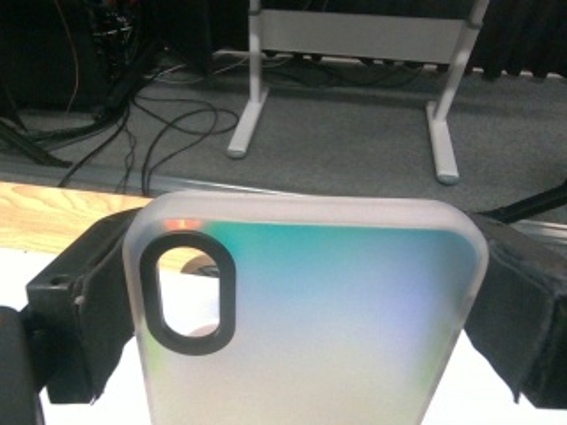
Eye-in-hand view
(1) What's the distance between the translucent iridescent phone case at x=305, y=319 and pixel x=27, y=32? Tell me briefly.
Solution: About 1.53 m.
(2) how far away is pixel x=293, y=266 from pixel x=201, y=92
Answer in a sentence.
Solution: The distance is about 1.78 m.
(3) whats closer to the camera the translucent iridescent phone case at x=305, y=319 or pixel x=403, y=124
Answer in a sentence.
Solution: That's the translucent iridescent phone case at x=305, y=319.
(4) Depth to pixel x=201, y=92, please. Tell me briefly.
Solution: Roughly 1.72 m from the viewpoint.
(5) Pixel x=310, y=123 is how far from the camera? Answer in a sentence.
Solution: Pixel x=310, y=123 sits about 1.59 m away.
